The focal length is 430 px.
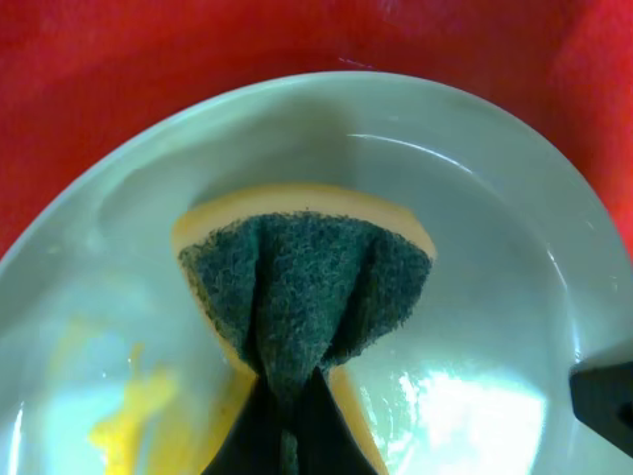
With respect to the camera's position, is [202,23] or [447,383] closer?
[202,23]

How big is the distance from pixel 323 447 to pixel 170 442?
7.0cm

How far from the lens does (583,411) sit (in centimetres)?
14.1

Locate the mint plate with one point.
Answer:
(491, 304)

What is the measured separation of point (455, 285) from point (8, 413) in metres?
0.123

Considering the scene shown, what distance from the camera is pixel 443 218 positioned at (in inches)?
4.94

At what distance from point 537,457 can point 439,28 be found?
0.143m

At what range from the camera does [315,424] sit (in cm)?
6.8

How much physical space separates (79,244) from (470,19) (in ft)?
0.411

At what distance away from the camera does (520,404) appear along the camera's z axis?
0.145 metres

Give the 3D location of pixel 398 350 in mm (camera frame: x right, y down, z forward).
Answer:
(24, 33, 127)

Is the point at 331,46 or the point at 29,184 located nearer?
the point at 29,184

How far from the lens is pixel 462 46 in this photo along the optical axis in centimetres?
13.0

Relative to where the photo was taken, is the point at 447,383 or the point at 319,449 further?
the point at 447,383

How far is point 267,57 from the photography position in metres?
0.110

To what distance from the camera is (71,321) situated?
0.327 ft

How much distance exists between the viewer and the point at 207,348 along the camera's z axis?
113 millimetres

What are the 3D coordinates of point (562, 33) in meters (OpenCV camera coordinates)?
(0.079, -0.066, 0.142)
